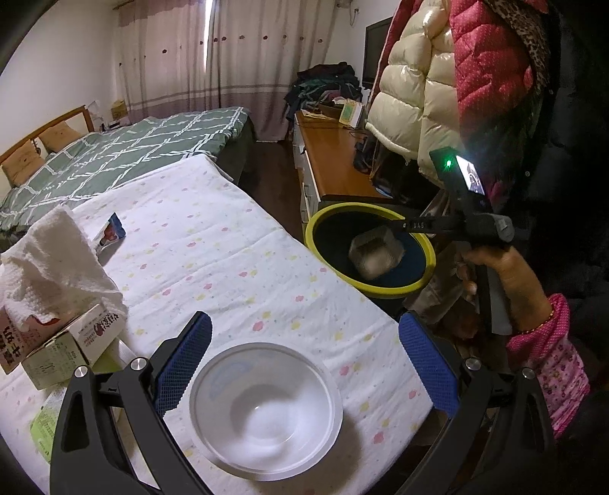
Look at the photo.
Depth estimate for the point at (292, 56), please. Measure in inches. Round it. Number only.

84

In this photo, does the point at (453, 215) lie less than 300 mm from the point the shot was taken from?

yes

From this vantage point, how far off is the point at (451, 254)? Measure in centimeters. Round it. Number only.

50

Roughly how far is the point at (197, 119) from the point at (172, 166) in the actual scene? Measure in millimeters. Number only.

1581

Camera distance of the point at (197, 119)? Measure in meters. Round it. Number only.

1.55

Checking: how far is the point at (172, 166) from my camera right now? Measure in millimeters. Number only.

399

